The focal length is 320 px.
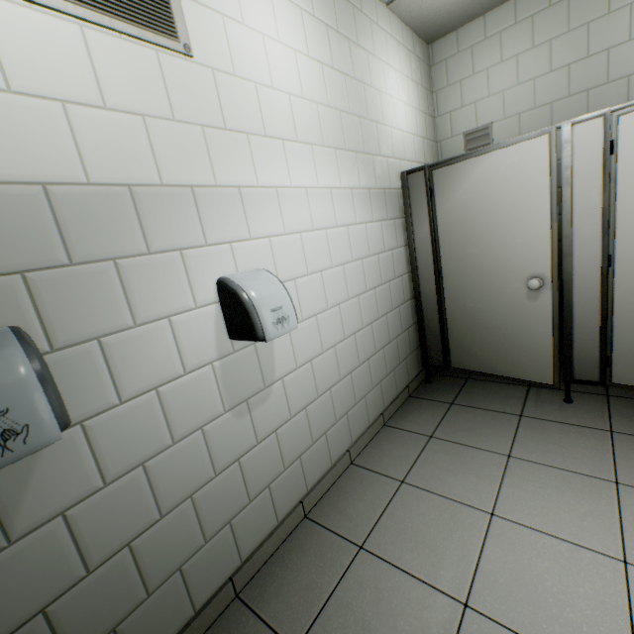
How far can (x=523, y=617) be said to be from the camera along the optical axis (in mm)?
1220

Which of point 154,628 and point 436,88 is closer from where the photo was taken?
point 154,628

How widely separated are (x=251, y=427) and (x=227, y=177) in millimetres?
1203

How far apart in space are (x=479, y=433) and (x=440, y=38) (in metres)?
3.79

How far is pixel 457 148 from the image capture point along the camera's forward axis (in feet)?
11.3

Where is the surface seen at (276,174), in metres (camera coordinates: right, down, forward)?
(-0.22, -0.76, 1.70)

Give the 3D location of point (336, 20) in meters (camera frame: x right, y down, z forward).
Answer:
(0.13, -1.97, 2.10)

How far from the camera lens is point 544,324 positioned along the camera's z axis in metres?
2.27

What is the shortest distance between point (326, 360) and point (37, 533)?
1459 mm

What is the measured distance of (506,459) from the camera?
2002mm

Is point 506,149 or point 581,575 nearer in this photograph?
point 581,575

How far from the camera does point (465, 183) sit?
7.88ft

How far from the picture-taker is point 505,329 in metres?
2.48

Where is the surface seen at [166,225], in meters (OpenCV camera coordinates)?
(-0.60, -0.36, 1.26)

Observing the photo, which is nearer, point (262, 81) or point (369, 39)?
point (262, 81)

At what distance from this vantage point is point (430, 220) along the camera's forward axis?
2.66 meters

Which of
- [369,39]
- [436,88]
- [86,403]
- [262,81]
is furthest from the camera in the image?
[436,88]

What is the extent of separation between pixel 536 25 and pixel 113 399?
4254 millimetres

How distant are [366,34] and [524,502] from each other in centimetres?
328

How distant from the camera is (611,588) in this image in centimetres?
126

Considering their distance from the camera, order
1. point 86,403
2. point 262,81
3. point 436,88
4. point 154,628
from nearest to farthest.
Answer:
point 86,403 < point 154,628 < point 262,81 < point 436,88

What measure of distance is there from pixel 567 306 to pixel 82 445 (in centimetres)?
287

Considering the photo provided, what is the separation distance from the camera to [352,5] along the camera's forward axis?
7.36 feet
